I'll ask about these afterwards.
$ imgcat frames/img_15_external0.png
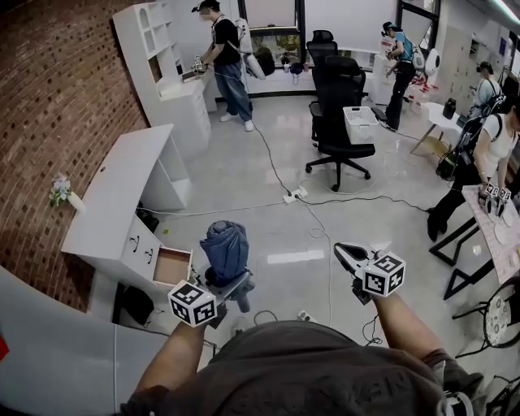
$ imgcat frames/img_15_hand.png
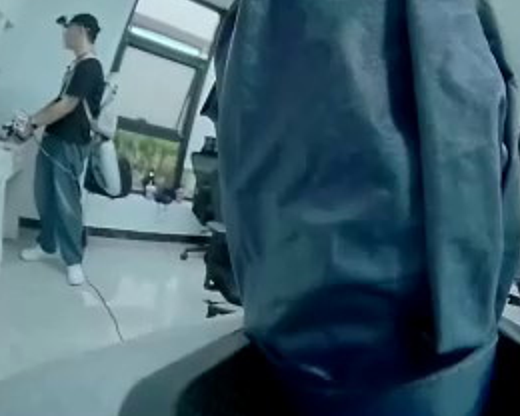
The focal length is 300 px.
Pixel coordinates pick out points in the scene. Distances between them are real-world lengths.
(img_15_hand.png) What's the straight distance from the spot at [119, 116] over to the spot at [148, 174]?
0.67 metres
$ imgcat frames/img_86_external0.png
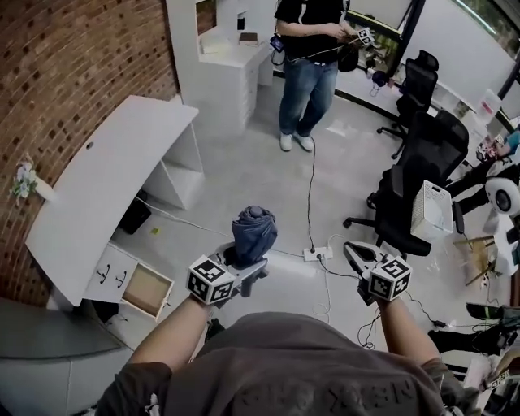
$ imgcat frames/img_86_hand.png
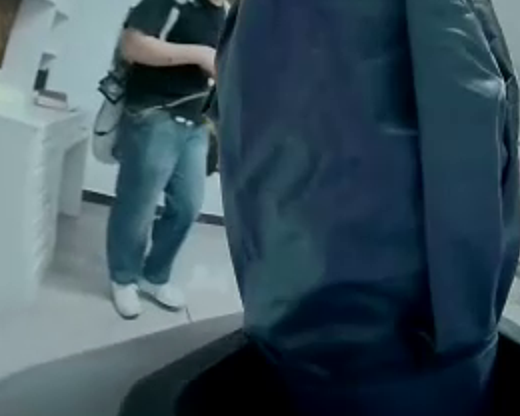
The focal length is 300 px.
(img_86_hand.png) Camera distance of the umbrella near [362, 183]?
0.07 metres
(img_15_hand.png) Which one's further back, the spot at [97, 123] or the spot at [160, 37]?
The spot at [160, 37]
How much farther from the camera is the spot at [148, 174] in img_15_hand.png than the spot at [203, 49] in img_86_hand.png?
2.27 metres
